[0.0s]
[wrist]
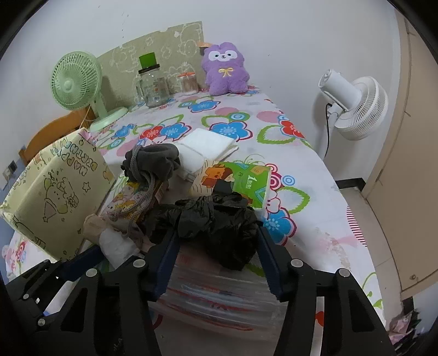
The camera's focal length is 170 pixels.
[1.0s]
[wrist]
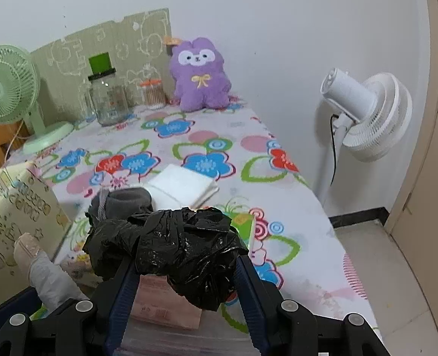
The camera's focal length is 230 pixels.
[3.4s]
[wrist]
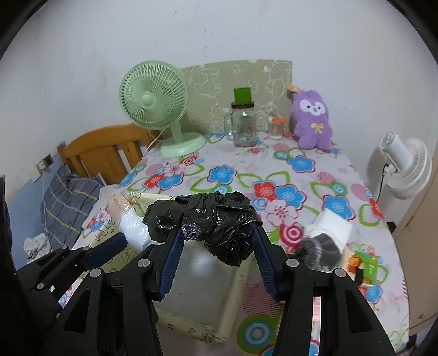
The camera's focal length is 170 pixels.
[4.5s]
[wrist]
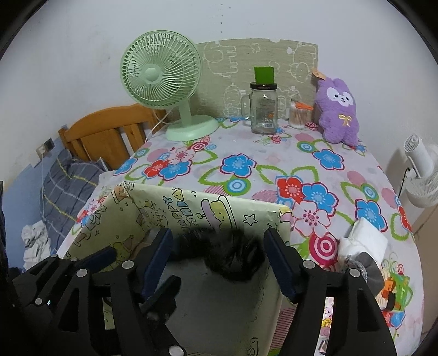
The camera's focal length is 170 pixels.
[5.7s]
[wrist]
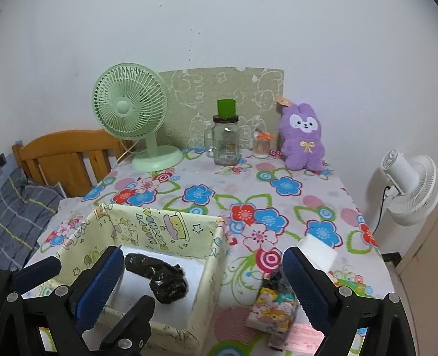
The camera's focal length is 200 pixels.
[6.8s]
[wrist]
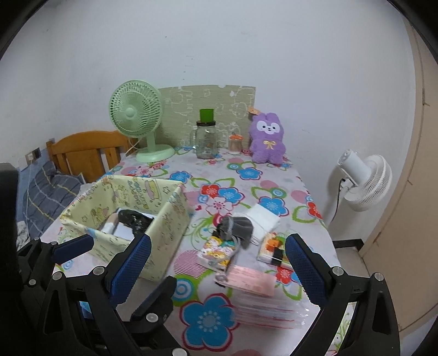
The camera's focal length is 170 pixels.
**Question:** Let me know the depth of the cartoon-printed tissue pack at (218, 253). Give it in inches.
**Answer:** Judging by eye, the cartoon-printed tissue pack at (218, 253) is 9.7in from the camera.

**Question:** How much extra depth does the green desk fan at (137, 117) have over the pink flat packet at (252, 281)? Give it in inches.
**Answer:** How much farther the green desk fan at (137, 117) is than the pink flat packet at (252, 281) from the camera: 10.4in.

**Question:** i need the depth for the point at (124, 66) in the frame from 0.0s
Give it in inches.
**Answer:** The distance from the camera to the point at (124, 66) in the frame from 0.0s comes out to 18.2in.

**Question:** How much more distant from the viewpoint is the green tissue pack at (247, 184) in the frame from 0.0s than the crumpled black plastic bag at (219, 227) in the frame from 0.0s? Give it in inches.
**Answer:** How much farther the green tissue pack at (247, 184) in the frame from 0.0s is than the crumpled black plastic bag at (219, 227) in the frame from 0.0s from the camera: 1.8in.

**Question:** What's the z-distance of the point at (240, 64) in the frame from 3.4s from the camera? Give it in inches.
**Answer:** The depth of the point at (240, 64) in the frame from 3.4s is 18.5in.

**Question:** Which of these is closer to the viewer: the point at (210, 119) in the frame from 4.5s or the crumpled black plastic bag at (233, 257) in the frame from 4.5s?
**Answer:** Of the crumpled black plastic bag at (233, 257) in the frame from 4.5s and the point at (210, 119) in the frame from 4.5s, the one nearer the lens is the crumpled black plastic bag at (233, 257) in the frame from 4.5s.

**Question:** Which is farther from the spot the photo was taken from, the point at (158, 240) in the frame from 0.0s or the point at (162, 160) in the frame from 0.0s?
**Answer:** Between the point at (158, 240) in the frame from 0.0s and the point at (162, 160) in the frame from 0.0s, the greater distance from the camera belongs to the point at (162, 160) in the frame from 0.0s.

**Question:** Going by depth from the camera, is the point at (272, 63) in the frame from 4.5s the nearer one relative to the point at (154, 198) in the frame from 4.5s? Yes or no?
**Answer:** No

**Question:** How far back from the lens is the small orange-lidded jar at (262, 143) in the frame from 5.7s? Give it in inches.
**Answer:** The small orange-lidded jar at (262, 143) in the frame from 5.7s is at a depth of 23.8in.

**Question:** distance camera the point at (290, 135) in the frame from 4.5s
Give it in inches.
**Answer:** The distance from the camera to the point at (290, 135) in the frame from 4.5s is 16.6in.

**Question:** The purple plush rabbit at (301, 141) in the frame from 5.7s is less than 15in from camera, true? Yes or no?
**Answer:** No

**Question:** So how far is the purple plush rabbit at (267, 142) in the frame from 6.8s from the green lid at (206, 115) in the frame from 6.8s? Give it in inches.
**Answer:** Going straight from the purple plush rabbit at (267, 142) in the frame from 6.8s to the green lid at (206, 115) in the frame from 6.8s covers 9.4in.

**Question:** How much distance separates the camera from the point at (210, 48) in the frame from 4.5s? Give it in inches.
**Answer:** The range from the camera to the point at (210, 48) in the frame from 4.5s is 16.1in.

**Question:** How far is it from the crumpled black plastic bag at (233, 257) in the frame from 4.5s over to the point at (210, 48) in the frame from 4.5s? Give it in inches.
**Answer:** The distance from the crumpled black plastic bag at (233, 257) in the frame from 4.5s to the point at (210, 48) in the frame from 4.5s is 22.8in.

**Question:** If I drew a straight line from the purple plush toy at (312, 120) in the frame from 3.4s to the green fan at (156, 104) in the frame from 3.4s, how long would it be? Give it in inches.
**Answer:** The actual distance between the purple plush toy at (312, 120) in the frame from 3.4s and the green fan at (156, 104) in the frame from 3.4s is close to 18.2in.

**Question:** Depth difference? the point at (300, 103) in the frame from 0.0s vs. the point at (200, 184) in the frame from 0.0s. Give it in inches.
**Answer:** The camera's distance to the point at (300, 103) in the frame from 0.0s is greater than its distance to the point at (200, 184) in the frame from 0.0s by 17.3in.

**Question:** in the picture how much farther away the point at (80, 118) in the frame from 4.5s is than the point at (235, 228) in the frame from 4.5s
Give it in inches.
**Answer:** The additional distance from the camera to the point at (80, 118) in the frame from 4.5s, beyond the point at (235, 228) in the frame from 4.5s, is 20.9in.

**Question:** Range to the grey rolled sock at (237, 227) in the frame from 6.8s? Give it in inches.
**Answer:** The camera sees the grey rolled sock at (237, 227) in the frame from 6.8s at a depth of 10.0in.

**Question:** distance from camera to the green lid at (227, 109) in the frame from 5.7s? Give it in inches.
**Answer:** From the lens, the green lid at (227, 109) in the frame from 5.7s is about 20.4in away.

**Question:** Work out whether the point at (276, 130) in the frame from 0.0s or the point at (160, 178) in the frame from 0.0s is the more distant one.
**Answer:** Out of the point at (276, 130) in the frame from 0.0s and the point at (160, 178) in the frame from 0.0s, the one further from the camera is the point at (276, 130) in the frame from 0.0s.

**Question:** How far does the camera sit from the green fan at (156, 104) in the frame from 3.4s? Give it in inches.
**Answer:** The camera sees the green fan at (156, 104) in the frame from 3.4s at a depth of 15.5in.

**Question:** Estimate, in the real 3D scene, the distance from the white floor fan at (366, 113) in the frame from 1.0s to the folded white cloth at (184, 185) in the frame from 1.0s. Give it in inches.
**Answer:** The direct distance between the white floor fan at (366, 113) in the frame from 1.0s and the folded white cloth at (184, 185) in the frame from 1.0s works out to 22.5in.

